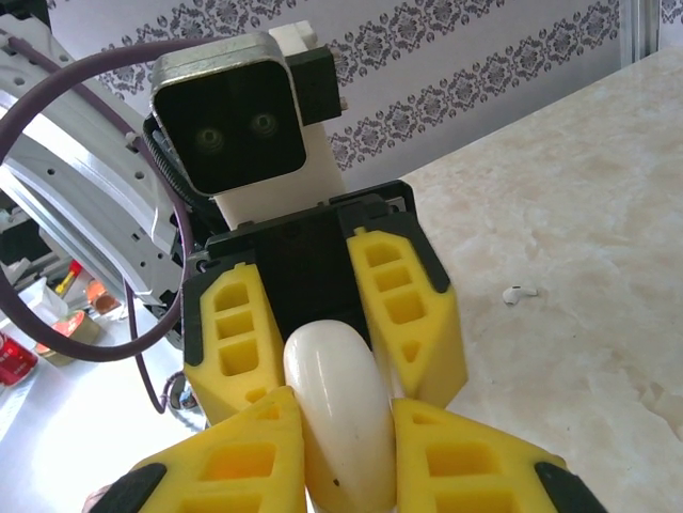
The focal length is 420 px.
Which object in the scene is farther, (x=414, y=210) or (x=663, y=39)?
(x=663, y=39)

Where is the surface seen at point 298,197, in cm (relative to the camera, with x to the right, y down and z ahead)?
(-1.8, -2.7, 17.6)

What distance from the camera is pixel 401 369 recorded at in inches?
4.05

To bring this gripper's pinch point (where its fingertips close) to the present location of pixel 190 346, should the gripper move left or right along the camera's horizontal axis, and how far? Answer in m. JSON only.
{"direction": "left", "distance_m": 0.044}

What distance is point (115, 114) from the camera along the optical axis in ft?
1.01

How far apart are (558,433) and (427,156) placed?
0.56 meters

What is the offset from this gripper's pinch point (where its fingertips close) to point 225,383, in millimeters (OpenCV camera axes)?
(-31, -4, 15)

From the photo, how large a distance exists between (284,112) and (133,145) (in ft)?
0.76

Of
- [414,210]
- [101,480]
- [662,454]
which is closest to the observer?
[414,210]

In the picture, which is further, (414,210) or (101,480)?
(101,480)

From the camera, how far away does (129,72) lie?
0.63m

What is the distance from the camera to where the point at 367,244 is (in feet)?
0.45

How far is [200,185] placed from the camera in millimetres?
142

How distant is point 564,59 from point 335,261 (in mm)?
761

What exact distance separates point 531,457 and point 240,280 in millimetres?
97

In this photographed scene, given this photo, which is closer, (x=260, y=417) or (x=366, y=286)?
(x=260, y=417)

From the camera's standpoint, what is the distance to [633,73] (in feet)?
2.18

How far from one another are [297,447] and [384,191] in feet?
0.41

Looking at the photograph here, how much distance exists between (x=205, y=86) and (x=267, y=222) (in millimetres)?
59

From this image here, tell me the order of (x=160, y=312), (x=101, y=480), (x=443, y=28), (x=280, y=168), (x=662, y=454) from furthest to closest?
(x=443, y=28)
(x=101, y=480)
(x=160, y=312)
(x=662, y=454)
(x=280, y=168)

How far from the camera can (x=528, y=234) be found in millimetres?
493

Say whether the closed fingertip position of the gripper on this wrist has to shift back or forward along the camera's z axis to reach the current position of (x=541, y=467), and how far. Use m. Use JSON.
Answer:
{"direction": "back", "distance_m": 0.031}

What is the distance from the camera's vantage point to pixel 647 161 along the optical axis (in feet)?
1.64

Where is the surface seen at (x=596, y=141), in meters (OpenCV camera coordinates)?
(0.350, -0.164, 0.572)

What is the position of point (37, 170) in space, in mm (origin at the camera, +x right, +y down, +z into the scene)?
(-262, -78, 358)

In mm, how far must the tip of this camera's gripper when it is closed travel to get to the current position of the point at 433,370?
29

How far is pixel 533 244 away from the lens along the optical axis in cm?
47.8
